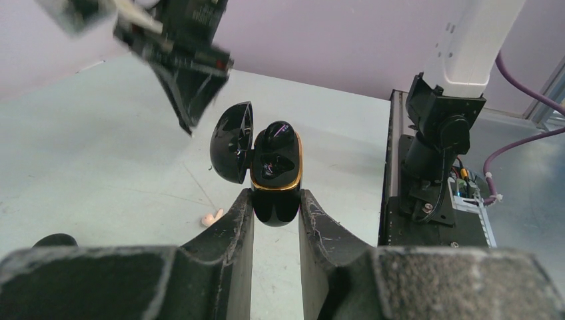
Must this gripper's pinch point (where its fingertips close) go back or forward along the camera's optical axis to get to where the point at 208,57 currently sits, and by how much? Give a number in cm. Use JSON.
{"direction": "forward", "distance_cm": 13.3}

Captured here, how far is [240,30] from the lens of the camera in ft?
2.343

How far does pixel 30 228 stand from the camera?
1.074ft

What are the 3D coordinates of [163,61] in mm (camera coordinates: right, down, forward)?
(-110, -91, 260)

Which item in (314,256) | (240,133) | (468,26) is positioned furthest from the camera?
(468,26)

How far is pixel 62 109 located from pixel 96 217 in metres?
0.311

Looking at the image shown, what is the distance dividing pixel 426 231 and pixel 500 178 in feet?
0.663

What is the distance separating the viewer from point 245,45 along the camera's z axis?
732 millimetres

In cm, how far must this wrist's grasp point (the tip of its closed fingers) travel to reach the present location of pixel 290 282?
18.4

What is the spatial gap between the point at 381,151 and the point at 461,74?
0.203 m

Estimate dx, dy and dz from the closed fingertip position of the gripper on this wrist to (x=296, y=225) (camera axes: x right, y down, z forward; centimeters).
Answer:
(1.7, 6.3, 20.7)

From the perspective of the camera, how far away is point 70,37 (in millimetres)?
650

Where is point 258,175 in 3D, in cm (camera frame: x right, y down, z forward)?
(-1.1, 0.6, 12.1)

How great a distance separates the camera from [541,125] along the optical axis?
60.2 cm

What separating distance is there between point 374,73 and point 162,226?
0.575 m

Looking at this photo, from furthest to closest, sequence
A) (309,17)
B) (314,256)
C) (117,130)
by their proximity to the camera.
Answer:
1. (309,17)
2. (117,130)
3. (314,256)

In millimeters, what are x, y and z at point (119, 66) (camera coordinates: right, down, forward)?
(-409, -233, 704)

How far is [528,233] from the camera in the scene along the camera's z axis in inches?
14.44

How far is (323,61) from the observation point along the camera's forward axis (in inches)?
27.58

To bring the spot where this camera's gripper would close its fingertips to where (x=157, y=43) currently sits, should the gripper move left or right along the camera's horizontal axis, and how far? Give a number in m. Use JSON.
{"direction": "left", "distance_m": 0.106}

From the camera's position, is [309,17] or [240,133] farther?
[309,17]

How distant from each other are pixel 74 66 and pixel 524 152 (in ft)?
3.199

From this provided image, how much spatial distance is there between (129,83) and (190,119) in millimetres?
406

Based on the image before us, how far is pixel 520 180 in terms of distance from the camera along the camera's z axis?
45.3cm

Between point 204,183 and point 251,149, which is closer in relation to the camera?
point 251,149

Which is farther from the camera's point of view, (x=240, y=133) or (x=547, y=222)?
(x=547, y=222)

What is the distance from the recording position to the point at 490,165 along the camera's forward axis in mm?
479
